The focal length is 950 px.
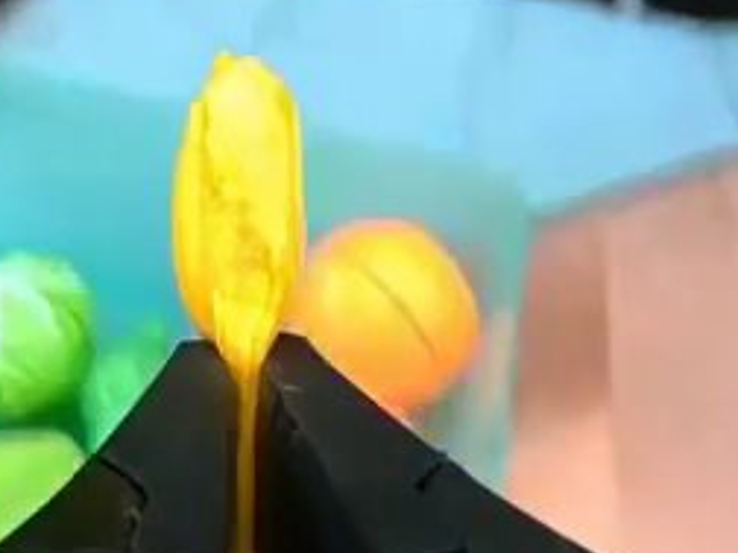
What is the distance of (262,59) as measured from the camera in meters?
0.44

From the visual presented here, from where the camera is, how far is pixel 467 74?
45.6 cm

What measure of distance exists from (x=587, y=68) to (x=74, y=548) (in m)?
0.44

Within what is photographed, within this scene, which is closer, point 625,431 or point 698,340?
point 625,431

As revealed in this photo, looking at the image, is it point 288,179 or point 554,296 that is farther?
point 554,296

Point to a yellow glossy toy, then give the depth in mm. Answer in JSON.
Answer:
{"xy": [238, 223], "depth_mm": 95}

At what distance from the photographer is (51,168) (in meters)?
0.30

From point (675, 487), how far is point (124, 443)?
25.3cm

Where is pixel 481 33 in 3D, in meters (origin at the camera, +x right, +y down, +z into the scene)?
(0.053, -0.121, 0.486)

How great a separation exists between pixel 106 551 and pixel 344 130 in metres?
0.36

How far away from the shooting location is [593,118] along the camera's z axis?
44.1 centimetres

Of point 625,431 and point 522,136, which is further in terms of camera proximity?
point 522,136

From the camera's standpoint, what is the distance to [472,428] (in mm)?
263

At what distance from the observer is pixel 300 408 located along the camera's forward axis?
0.280ft

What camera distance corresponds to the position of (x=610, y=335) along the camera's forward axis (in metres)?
0.34

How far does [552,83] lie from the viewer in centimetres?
45.8

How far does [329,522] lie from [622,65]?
17.31 inches

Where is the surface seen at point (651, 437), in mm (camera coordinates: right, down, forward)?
(81, 48, 313)
